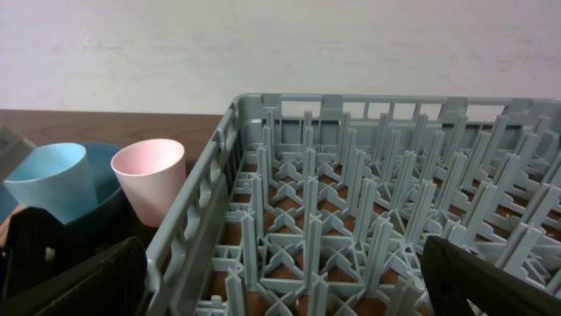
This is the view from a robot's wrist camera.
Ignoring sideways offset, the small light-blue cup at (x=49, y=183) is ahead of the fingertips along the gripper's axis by 6.4 inches.
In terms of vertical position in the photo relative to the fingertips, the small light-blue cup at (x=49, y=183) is further up.
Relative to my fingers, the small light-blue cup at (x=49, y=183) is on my left.
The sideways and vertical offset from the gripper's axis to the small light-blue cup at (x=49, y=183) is 8.7 inches to the left and 2.6 inches down.
